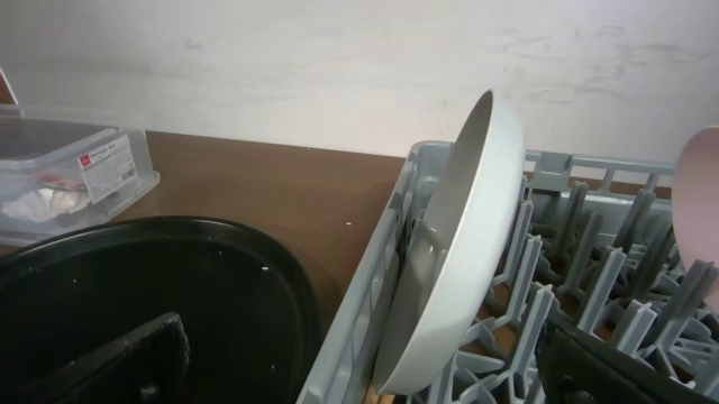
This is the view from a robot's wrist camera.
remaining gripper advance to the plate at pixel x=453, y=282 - 5 centimetres
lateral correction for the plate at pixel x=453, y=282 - right
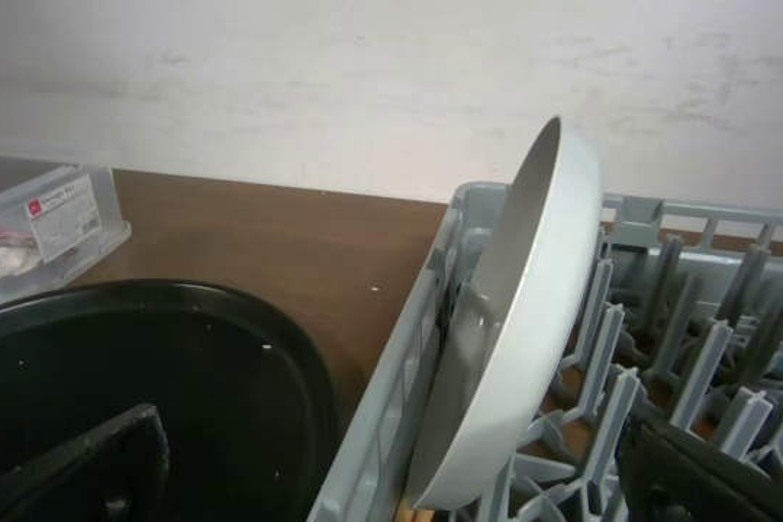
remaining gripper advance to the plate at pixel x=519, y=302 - 5 centimetres
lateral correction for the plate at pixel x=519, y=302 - right
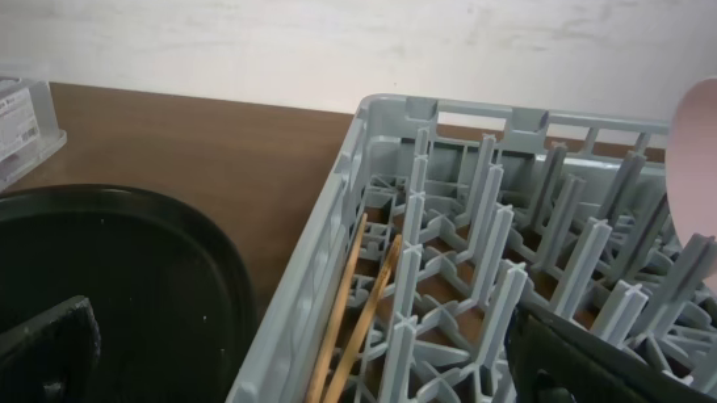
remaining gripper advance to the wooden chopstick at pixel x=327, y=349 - 12 centimetres
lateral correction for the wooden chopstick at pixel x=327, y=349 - right
